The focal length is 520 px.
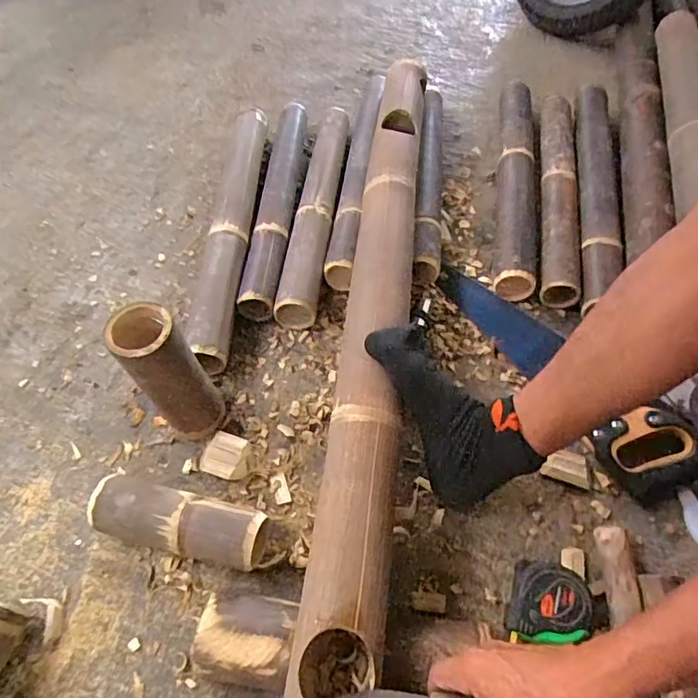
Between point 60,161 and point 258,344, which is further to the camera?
point 60,161

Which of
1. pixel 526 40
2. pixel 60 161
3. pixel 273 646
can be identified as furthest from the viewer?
pixel 526 40

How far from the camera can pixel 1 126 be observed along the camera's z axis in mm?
1072

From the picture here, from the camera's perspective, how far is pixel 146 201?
95.6 cm

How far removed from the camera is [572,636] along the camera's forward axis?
1.653 ft

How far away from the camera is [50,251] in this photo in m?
0.895

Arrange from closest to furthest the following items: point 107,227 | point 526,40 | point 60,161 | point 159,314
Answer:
point 159,314, point 107,227, point 60,161, point 526,40

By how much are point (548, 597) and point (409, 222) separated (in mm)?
518

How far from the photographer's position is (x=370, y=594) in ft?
1.534

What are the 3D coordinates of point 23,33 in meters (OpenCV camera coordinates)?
(-0.799, -0.775, 1.276)

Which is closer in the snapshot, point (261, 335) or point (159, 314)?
point (159, 314)

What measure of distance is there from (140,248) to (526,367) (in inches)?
25.95

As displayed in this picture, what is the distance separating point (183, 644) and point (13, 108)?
113.5 cm

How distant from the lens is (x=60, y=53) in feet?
4.172

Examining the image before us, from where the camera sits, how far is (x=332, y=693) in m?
0.477

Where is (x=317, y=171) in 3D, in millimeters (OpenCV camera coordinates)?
(-53, -301, 882)

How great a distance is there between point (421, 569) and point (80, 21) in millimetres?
1549

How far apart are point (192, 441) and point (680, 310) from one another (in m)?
0.564

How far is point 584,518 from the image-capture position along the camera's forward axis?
2.013 feet

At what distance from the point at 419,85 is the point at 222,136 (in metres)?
0.408

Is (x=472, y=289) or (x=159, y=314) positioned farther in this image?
(x=472, y=289)

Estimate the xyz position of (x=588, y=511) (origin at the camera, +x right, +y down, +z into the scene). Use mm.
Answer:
(285, 193, 618)

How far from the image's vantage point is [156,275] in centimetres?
85.0
